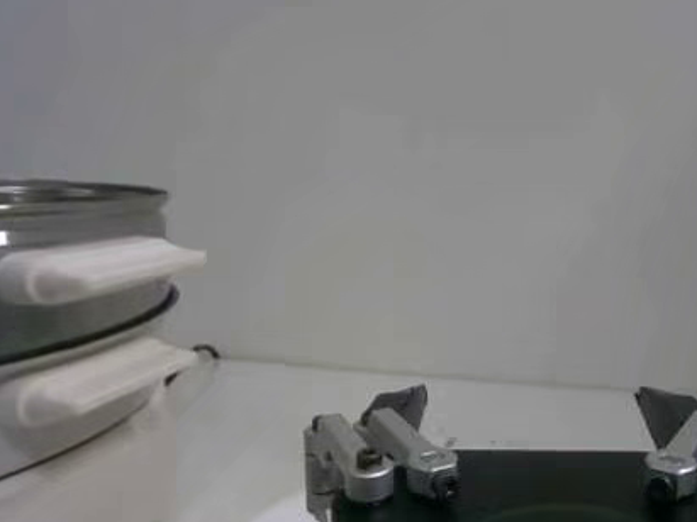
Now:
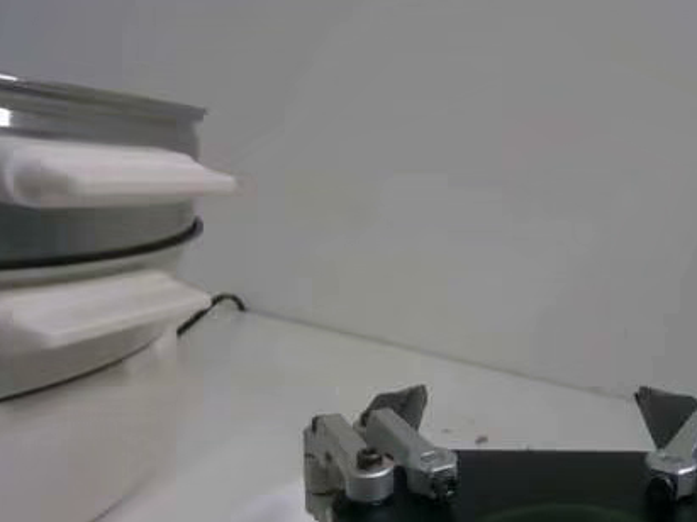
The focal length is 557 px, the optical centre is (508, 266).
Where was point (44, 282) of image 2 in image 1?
[61, 362]
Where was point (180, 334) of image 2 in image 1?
[167, 385]
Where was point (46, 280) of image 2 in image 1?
[63, 360]
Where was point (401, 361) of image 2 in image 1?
[372, 383]
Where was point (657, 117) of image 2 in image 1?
[570, 136]
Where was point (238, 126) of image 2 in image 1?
[191, 187]
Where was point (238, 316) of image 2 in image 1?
[213, 363]
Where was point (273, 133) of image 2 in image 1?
[226, 189]
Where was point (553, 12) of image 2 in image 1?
[467, 54]
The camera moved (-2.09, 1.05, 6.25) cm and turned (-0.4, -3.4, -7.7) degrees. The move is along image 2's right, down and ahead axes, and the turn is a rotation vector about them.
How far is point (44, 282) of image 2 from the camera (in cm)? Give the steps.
Match in image 1: (61, 362)
Lens distortion: small
Without the rotation = (61, 362) rotated by (0.4, 3.4, 7.7) degrees = (105, 298)
Disparity in x = 105 - 44 = 61 px
Pixels from centre = 105 - 508 = -403 px
Depth = (focal length · move right - pixels from centre · move ahead) / disparity = (557 · (-2.09) - (-403) · 6.25) / 61 = (-1164.13 - (-2518.75)) / 61 = 1354.62 / 61 = 22.2 cm
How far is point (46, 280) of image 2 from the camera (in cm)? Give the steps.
Match in image 1: (63, 360)
Lens distortion: small
Without the rotation = (63, 360) rotated by (0.4, 3.4, 7.7) degrees = (107, 296)
Disparity in x = 107 - 46 = 61 px
Pixels from centre = 107 - 508 = -401 px
Depth = (focal length · move right - pixels from centre · move ahead) / disparity = (557 · (-2.09) - (-401) · 6.25) / 61 = (-1164.13 - (-2506.25)) / 61 = 1342.12 / 61 = 22.0 cm
